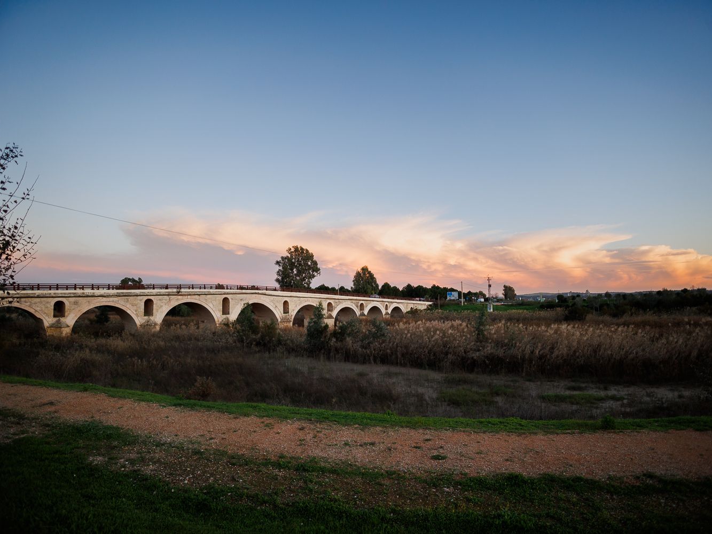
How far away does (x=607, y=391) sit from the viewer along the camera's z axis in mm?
12892

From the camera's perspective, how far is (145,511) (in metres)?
4.61

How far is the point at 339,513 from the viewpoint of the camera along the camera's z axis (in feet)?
14.9

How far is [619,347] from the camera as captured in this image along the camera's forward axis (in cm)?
1591

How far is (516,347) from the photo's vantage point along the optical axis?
17533 millimetres

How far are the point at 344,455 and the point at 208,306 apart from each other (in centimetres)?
3815

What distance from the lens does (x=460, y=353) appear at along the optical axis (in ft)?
59.9

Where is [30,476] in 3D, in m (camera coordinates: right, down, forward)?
(-4.26, 2.75, 5.40)

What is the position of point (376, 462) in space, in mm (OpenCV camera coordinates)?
(300, 2861, 5884)

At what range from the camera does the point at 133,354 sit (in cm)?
2001

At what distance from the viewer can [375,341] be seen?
22269 millimetres

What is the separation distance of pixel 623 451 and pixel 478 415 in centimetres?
412

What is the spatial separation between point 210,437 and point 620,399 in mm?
11262

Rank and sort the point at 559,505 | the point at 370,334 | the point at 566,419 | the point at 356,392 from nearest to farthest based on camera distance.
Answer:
the point at 559,505, the point at 566,419, the point at 356,392, the point at 370,334

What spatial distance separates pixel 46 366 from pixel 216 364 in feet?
20.7

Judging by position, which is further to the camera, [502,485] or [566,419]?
[566,419]

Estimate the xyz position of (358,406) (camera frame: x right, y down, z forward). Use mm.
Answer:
(64, 3786, 10926)

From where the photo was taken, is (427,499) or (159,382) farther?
(159,382)

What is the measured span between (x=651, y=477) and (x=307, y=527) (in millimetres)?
4480

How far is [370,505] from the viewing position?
467 cm

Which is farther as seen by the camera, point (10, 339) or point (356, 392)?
point (10, 339)

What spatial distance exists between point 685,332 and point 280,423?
19.3m

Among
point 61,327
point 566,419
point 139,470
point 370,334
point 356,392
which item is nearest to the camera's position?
point 139,470
